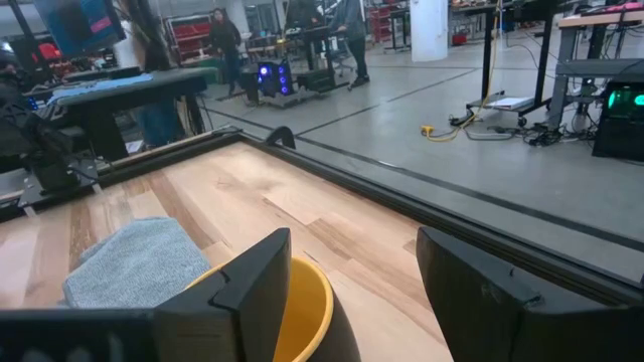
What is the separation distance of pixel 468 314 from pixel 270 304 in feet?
0.156

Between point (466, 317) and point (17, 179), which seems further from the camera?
point (17, 179)

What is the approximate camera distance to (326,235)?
390mm

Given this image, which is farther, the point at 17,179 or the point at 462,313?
the point at 17,179

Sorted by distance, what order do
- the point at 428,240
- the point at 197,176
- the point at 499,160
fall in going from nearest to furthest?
the point at 428,240 → the point at 197,176 → the point at 499,160

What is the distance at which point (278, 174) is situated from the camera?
22.76 inches

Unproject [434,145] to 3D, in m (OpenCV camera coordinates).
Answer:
(0.991, -0.330, 2.883)

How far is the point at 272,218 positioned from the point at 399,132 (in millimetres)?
3031

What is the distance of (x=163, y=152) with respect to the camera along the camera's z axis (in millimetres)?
756

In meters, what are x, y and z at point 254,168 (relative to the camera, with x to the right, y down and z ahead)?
(-0.129, -0.027, 0.621)

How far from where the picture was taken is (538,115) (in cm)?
295.9

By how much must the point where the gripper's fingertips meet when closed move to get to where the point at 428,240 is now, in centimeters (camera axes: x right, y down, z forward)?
(2.1, -0.1, -1.2)

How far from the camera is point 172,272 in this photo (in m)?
0.336

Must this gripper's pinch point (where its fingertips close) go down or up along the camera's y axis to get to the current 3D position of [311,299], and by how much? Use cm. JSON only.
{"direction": "down", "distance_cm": 4.7}

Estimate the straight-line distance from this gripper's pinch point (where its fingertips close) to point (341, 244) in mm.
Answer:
265

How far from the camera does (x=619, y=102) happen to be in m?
2.030

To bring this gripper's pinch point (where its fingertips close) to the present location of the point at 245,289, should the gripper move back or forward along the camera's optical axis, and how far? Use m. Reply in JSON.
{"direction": "back", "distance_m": 0.044}

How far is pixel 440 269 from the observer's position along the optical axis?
0.292 ft

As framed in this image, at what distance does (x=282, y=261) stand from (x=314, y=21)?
17.271 feet

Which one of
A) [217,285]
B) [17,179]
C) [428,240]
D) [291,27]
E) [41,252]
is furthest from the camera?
[291,27]

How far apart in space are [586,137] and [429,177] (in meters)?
1.240

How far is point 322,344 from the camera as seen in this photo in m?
0.138

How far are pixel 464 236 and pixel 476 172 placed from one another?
2.199 meters

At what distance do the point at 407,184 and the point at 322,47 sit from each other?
11.196 ft

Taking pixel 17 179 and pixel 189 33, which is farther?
pixel 189 33

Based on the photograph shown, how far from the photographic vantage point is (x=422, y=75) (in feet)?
17.157

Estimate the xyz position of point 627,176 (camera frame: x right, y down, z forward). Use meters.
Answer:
(1.852, -0.038, 1.960)
